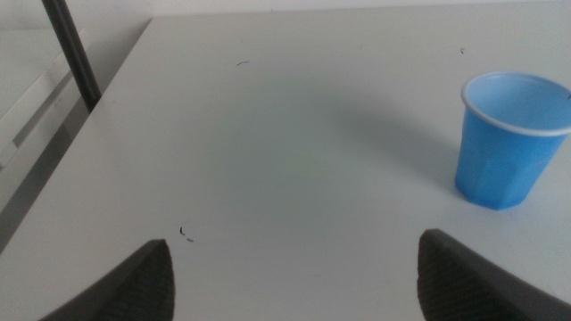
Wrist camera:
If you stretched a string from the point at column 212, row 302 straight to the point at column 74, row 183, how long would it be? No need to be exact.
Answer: 0.17 m
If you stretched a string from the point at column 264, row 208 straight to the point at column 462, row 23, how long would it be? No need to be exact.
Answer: 0.41 m
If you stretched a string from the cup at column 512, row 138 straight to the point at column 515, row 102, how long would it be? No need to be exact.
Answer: 0.06 m
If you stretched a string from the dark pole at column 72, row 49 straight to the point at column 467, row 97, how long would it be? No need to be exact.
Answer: 0.36 m
